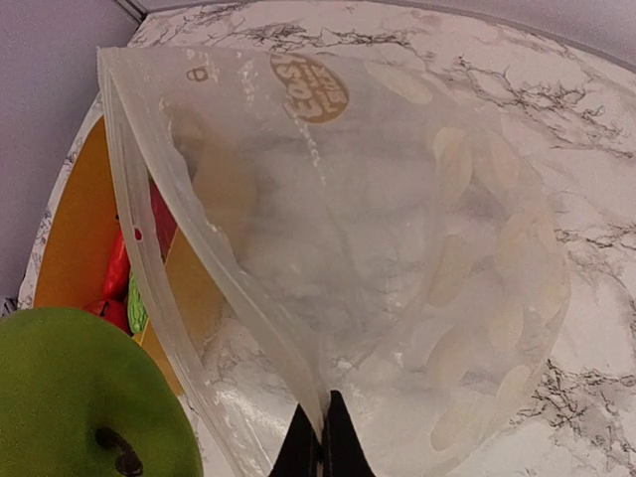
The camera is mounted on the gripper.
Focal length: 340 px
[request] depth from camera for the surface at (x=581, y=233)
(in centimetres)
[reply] Roughly 24.4 cm.
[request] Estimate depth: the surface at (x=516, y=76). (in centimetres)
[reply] Its depth is about 29.3 cm.
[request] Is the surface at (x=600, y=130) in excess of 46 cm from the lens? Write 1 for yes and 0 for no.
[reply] 0
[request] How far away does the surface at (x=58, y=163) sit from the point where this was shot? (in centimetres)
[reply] Depth: 57.7 cm.
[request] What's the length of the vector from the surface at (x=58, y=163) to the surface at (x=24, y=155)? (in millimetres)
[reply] I'd say 80 mm.
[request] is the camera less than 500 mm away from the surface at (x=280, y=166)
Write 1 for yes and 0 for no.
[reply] 1
